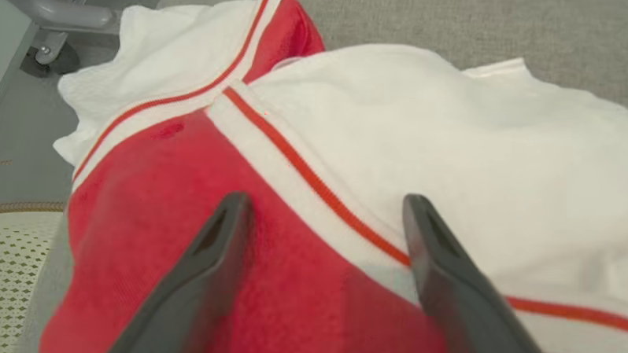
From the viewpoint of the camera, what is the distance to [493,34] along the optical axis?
180 mm

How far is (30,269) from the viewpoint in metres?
0.524

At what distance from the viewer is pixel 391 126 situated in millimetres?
122

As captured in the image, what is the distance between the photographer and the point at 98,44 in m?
0.743

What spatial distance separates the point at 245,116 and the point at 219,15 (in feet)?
0.316

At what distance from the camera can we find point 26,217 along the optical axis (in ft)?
1.646

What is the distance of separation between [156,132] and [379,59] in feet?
0.298

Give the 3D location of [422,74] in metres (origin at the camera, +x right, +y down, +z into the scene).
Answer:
(0.037, -0.035, 0.132)

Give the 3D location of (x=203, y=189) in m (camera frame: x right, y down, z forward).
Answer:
(-0.033, 0.004, 0.117)

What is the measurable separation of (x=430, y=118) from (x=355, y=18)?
4.11 inches

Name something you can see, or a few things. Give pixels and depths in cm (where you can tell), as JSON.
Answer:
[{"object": "grey floor", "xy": [1, 148], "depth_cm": 67.6}, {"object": "garment", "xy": [441, 148]}, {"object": "grey metal leg", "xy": [70, 13], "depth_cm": 66.3}]

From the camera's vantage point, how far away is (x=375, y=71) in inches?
5.39

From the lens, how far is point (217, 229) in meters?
0.091

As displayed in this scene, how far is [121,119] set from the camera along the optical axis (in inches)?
6.77

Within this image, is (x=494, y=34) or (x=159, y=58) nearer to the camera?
(x=494, y=34)

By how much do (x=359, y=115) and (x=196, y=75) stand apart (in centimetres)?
9.4

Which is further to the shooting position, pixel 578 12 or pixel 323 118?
pixel 578 12

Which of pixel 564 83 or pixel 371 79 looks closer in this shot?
pixel 371 79
